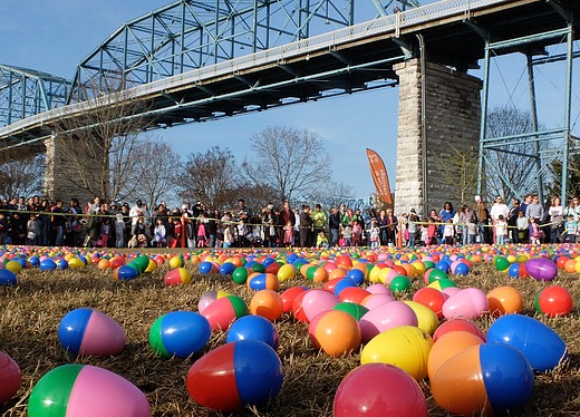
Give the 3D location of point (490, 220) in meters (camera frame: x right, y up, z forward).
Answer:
(6.76, -0.40, 20.40)

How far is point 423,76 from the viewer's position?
26799mm

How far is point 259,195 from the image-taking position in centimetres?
5335

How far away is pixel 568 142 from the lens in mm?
23533

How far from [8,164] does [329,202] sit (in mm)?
29170

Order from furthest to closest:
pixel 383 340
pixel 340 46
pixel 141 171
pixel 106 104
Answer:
1. pixel 141 171
2. pixel 106 104
3. pixel 340 46
4. pixel 383 340

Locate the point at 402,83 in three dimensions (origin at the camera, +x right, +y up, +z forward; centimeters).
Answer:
(508, 566, 2773)

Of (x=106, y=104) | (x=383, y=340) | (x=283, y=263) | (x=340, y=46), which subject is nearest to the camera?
(x=383, y=340)

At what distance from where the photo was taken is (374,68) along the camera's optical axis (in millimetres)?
30111

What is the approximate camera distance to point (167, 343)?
10.7 feet

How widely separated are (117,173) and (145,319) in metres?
31.3

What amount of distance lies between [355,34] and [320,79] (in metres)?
3.87

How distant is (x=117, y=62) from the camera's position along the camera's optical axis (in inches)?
2792

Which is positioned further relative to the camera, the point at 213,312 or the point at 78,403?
the point at 213,312

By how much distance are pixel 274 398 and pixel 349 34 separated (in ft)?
93.2

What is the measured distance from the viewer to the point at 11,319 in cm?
412

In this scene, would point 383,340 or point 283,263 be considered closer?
point 383,340

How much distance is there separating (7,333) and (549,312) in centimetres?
358

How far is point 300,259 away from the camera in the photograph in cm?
885

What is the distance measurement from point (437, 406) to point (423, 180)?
24.4 metres

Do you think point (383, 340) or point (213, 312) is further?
point (213, 312)

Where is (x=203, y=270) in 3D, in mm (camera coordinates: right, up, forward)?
(-1114, -803, 7842)

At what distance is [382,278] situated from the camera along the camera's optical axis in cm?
631
